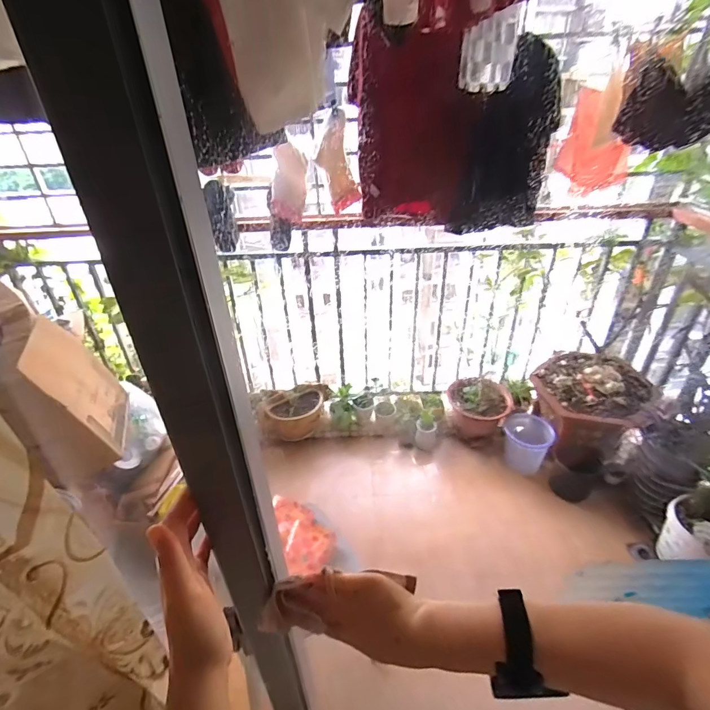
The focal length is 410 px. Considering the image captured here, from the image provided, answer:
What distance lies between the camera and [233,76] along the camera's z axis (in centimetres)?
78.9

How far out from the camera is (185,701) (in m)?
0.279

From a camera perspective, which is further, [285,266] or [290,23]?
[285,266]

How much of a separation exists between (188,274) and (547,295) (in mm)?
2182

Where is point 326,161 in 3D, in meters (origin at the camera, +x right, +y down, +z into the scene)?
(-0.114, -0.774, 1.618)

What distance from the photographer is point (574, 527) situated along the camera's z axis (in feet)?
5.765

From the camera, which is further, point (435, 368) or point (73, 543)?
point (435, 368)

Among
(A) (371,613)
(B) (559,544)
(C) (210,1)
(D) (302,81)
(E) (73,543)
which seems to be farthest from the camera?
(B) (559,544)

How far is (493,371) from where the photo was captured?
6.930 ft

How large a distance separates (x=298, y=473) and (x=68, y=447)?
107.9 cm

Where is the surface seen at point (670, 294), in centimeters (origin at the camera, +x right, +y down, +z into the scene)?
(140.1, -26.7, 180.1)

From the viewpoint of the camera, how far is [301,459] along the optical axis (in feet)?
7.005

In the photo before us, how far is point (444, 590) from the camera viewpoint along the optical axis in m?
1.758

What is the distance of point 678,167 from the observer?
1.626 metres

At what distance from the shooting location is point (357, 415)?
2201 mm

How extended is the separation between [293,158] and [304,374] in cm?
104.7

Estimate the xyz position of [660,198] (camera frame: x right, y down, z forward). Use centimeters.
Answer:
(132.6, -67.7, 175.9)

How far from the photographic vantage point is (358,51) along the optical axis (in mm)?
1355

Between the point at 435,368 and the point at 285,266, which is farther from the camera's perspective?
the point at 435,368

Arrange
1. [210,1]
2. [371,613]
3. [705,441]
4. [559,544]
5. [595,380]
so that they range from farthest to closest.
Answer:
[595,380] > [559,544] > [705,441] > [210,1] > [371,613]

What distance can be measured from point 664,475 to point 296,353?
5.541 feet

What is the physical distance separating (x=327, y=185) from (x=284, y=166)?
0.652ft

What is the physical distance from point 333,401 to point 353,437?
22.4 cm
